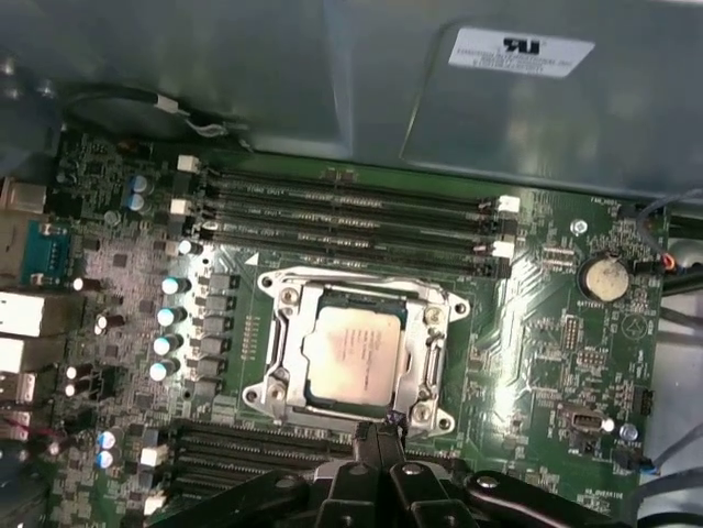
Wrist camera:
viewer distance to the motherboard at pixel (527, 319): 211 millimetres
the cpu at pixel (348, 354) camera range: 205 millimetres
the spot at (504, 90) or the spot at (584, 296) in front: The spot at (504, 90)
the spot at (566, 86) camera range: 116 millimetres
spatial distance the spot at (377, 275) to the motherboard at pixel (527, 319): 76 millimetres
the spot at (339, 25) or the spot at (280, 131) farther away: The spot at (280, 131)
